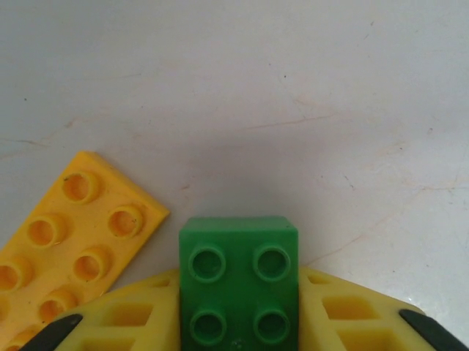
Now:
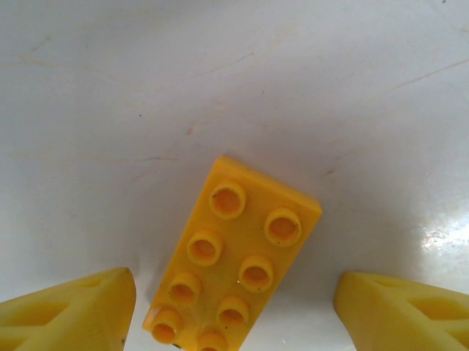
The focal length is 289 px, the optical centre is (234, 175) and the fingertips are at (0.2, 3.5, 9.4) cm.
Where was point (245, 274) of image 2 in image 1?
[77, 263]
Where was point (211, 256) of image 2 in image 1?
[48, 239]
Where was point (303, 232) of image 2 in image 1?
[141, 230]
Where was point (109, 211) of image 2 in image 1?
out of view
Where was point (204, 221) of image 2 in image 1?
[50, 203]
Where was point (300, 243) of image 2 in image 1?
[137, 241]
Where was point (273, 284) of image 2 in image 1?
[103, 276]
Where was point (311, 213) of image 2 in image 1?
[154, 215]
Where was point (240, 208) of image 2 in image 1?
[88, 196]
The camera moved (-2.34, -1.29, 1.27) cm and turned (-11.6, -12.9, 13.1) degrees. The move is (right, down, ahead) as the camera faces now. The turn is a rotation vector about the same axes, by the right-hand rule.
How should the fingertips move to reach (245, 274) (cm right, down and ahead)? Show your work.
In image 1: (77, 263)
Lens distortion: small
Corrected for the turn = (77, 263) rotated by (11.6, 12.9, -13.1) degrees = (172, 220)
Shift in x = 172 - 245 = -73 px
Pixels from centre = 172 - 234 = -62 px
Depth = (focal length * move right - pixels from centre * move ahead) / shift = (289 * (-2.34) - (-62) * 1.27) / (-73) = (-676.26 - (-78.74)) / (-73) = -597.52 / (-73) = 8.2 cm
Right of the camera = (x - centre x) * depth / focal length = (245 - 234) * 8.2 / 289 = 0.3 cm
Down from the camera = (y - centre y) * depth / focal length = (274 - 175) * 8.2 / 289 = 2.8 cm
From the fingertips = (right, down, depth) - fingertips = (0.3, 2.8, 8.2) - (0.2, 3.5, 9.4) = (0.1, -0.7, -1.2) cm
Between the fingers? maybe
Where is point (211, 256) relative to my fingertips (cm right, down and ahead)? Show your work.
In image 1: (48, 239)
Lens distortion: small
Corrected for the turn = (48, 239) rotated by (11.6, 12.9, -13.1) degrees = (144, 205)
Shift in x = 144 - 211 = -67 px
Pixels from centre = 144 - 234 = -90 px
Depth = (focal length * move right - pixels from centre * move ahead) / shift = (289 * (-2.34) - (-90) * 1.27) / (-67) = (-676.26 - (-114.3)) / (-67) = -561.96 / (-67) = 8.4 cm
Right of the camera = (x - centre x) * depth / focal length = (211 - 234) * 8.4 / 289 = -0.7 cm
Down from the camera = (y - centre y) * depth / focal length = (256 - 175) * 8.4 / 289 = 2.4 cm
From the fingertips = (right, down, depth) - fingertips = (-0.7, 2.4, 8.4) - (0.2, 3.5, 9.4) = (-0.9, -1.1, -1.0) cm
Between the fingers? maybe
